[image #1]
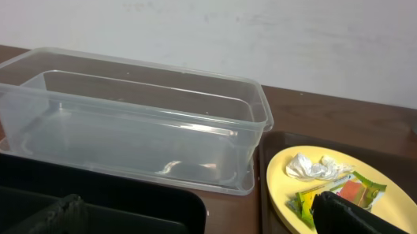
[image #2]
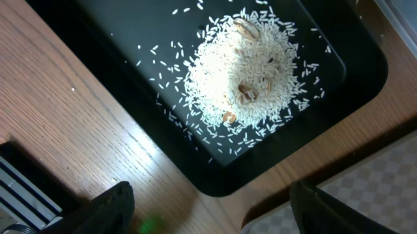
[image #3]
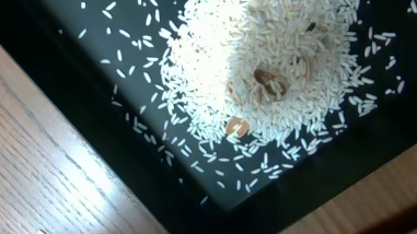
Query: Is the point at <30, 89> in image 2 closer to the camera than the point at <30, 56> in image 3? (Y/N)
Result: N
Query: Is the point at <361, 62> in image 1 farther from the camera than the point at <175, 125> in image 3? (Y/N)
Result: Y
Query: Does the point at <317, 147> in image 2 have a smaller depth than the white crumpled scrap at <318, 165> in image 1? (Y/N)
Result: Y
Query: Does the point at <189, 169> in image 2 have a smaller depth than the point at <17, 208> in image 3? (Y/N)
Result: Y
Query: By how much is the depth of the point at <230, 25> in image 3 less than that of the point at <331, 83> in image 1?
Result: 16.1 inches
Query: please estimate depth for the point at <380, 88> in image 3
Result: 8.0 inches
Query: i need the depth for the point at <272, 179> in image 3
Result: 8.6 inches
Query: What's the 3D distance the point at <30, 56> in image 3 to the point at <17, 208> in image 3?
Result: 4.6 inches
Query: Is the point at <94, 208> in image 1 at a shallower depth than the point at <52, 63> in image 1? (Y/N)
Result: Y
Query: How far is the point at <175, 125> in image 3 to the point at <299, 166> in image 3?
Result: 3.1 inches
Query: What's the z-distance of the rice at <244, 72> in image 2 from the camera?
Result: 7.6 inches
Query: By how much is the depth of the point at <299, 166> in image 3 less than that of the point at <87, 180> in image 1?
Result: 1.6 inches
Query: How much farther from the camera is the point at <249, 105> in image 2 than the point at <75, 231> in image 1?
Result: 4.7 inches
